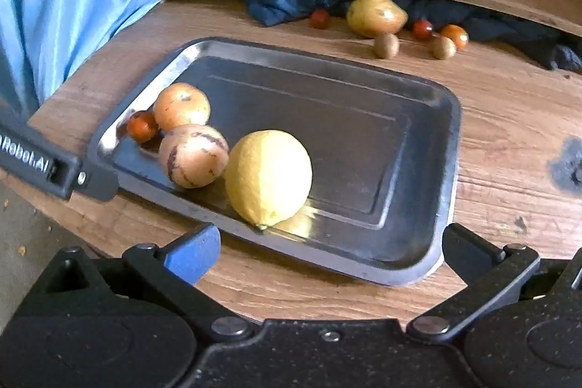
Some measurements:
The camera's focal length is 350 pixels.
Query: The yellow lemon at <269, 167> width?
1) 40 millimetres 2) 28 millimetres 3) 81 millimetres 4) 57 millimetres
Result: 4)
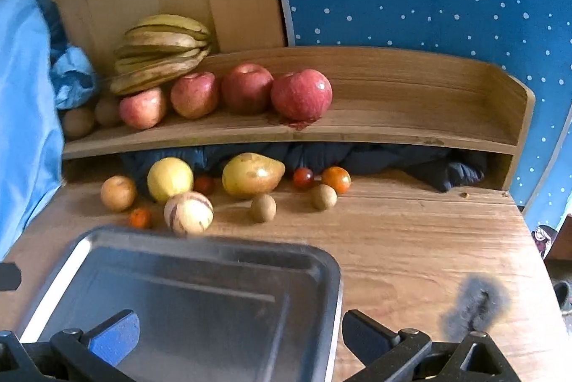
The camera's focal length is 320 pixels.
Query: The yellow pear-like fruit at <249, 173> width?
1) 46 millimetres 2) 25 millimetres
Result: 1)
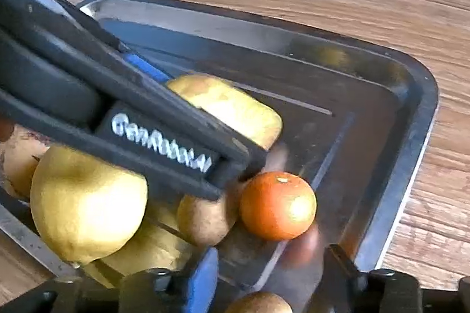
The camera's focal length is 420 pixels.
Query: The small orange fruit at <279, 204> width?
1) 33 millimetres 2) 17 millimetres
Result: 1)
